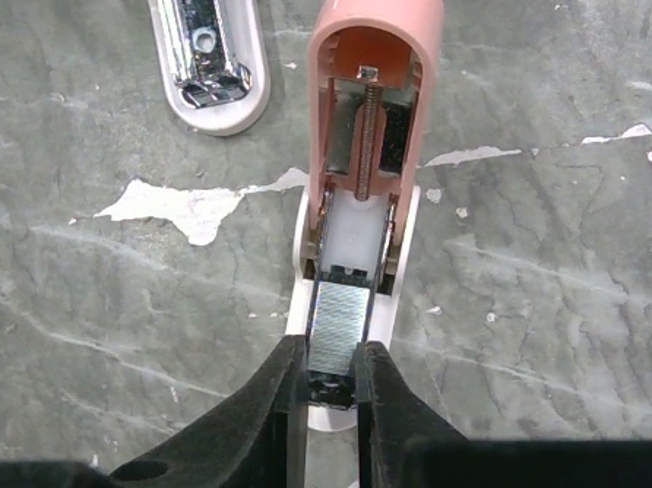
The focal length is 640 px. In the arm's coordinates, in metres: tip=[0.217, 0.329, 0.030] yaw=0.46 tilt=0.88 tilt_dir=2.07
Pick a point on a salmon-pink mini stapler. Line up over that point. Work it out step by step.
Salmon-pink mini stapler: pixel (373, 51)
Going straight down, the gripper lands at: (345, 343)
Offset right in the image ≈ 0.011 m
Offset up in the image ≈ 0.057 m
Image right, in the arm's axes = (cos(yaw), sin(yaw)) = (cos(0.46), sin(0.46)) = (0.896, 0.444)
Image up, in the arm's axes = (-sin(yaw), cos(yaw)) = (-0.444, 0.896)
Move = offset right × image right + offset up × image up = 0.011 × (0.896, 0.444) + 0.057 × (-0.444, 0.896) = (-0.015, 0.056) m
Goal = tip + move = (0.217, 0.329) + (-0.015, 0.056) = (0.202, 0.385) m
Length of the move = √((-0.015)² + 0.056²) = 0.058 m
Lined up before moving (within 0.02 m)? 0.058 ≥ 0.02, so no
